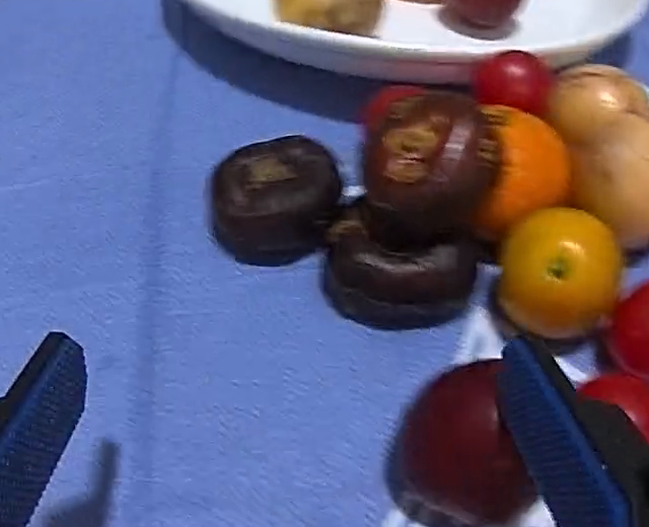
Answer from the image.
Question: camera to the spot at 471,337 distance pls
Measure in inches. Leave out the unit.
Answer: 7.0

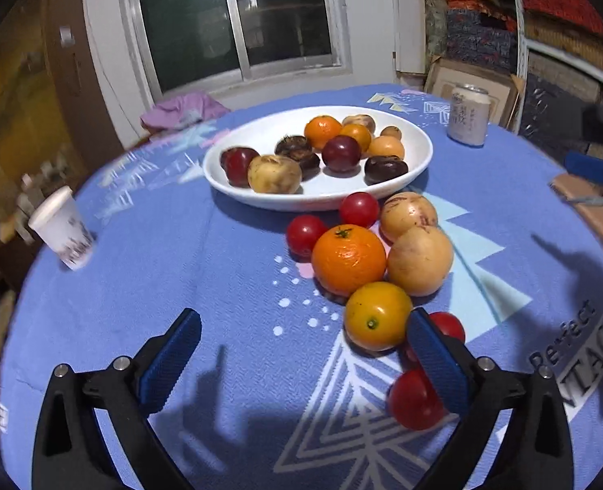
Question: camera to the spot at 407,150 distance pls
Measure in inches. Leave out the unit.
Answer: 10.2

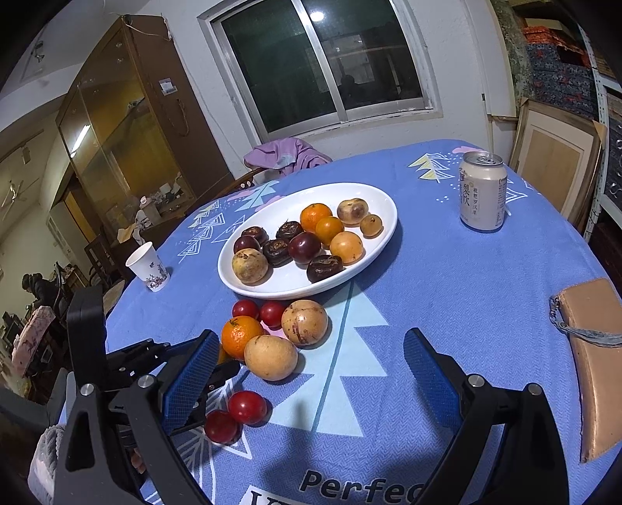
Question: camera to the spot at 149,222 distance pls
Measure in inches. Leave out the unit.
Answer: 47.8

